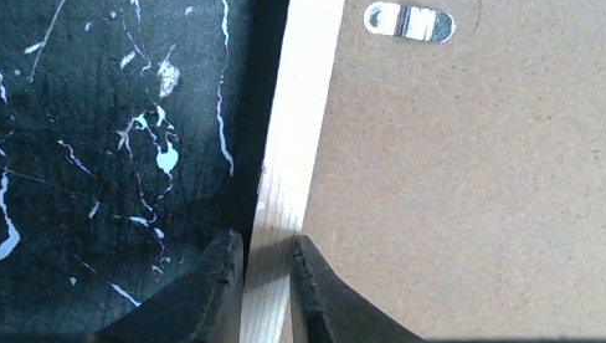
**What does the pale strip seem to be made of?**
Light-coloured wood

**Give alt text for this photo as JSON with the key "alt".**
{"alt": "Dark gripper fingers around the pale edge of a brown board on a black, white-veined surface"}

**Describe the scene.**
A flat brown board with a pale wooden edge lies on a dark, marble-like surface with white veins and specks. A small shiny metal piece is fixed to the board near the top. Two dark gripper fingers reach in from the bottom, on either side of the pale edge.

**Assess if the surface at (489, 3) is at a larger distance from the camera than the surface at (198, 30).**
yes

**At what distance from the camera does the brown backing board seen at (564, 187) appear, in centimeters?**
approximately 20.2 cm

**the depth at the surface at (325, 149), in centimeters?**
approximately 15.5 cm

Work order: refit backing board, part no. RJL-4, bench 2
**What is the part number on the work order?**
RJL-4

